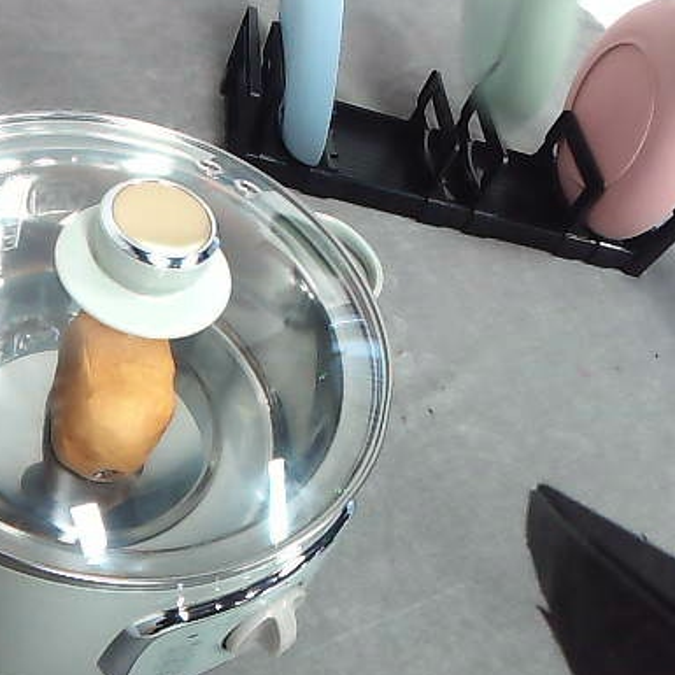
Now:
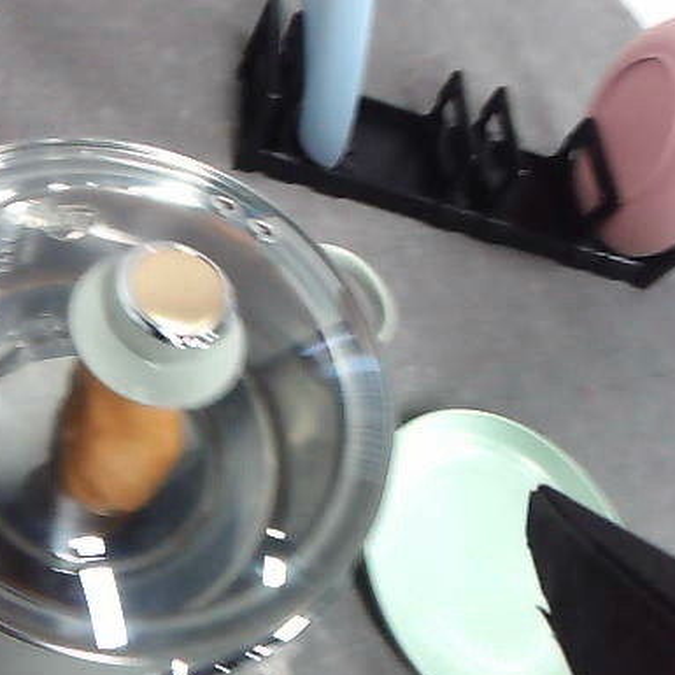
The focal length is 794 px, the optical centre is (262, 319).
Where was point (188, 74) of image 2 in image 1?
[171, 90]
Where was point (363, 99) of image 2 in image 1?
[345, 104]
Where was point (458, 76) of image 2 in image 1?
[436, 75]
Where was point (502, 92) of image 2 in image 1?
[481, 93]
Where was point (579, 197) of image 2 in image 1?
[564, 187]
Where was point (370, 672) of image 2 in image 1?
[387, 649]
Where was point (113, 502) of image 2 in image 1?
[108, 461]
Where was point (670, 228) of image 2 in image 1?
[657, 209]
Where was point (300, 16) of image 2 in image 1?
[278, 24]
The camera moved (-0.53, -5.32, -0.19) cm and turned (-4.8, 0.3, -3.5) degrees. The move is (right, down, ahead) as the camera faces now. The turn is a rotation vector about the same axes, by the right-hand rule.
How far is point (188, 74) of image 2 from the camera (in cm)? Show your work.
Match in image 1: (171, 90)
Lens distortion: small
Corrected for the turn = (171, 90) rotated by (4.8, -0.3, 3.5) degrees = (181, 10)
Shift in y = 10 - 74 = -64 px
Pixels from centre = 10 - 319 = -309 px
Depth = (focal length · move down - pixels from centre · move ahead) / shift = (794 · (-5.32) - (-309) · (-0.19)) / (-64) = (-4224.08 - 58.71) / (-64) = -4282.79 / (-64) = 66.9 cm
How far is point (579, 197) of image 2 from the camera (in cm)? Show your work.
Match in image 1: (564, 187)
Lens distortion: small
Corrected for the turn = (564, 187) rotated by (4.8, -0.3, 3.5) degrees = (574, 137)
Shift in y = 137 - 197 = -60 px
Pixels from centre = 137 - 319 = -182 px
Depth = (focal length · move down - pixels from centre · move ahead) / shift = (794 · (-5.32) - (-182) · (-0.19)) / (-60) = (-4224.08 - 34.58) / (-60) = -4258.66 / (-60) = 71.0 cm
